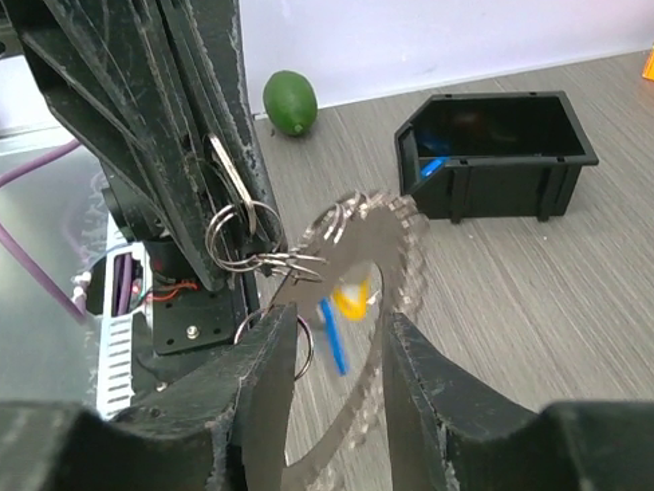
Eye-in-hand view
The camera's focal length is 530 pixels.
Query: Who's farther from the camera here, pixel column 286, row 323 or pixel column 184, row 321?
Result: Pixel column 184, row 321.
Query: farther from camera: pixel column 239, row 176 or pixel column 524, row 332?
Result: Pixel column 524, row 332.
Query: How far from pixel column 184, row 321 is pixel column 524, row 332 (centimetres)?
Result: 29.5 centimeters.
Query: What distance separates pixel column 239, row 176 from pixel column 286, row 323 (centimetres)?
Result: 3.8 centimeters.
Query: camera to pixel column 599, row 157 distance pls
[centimetres]
Result: 58.6 centimeters.
Query: What's the depth to pixel column 125, row 268 (centimetres)?
Result: 52.4 centimeters.
Query: What's the camera depth reading for pixel column 602, row 274 (centimetres)?
Result: 47.4 centimeters.
Query: If I drew a straight line from pixel column 599, row 157 to pixel column 602, row 274, how long would it be (centimetres)?
Result: 17.8 centimeters.
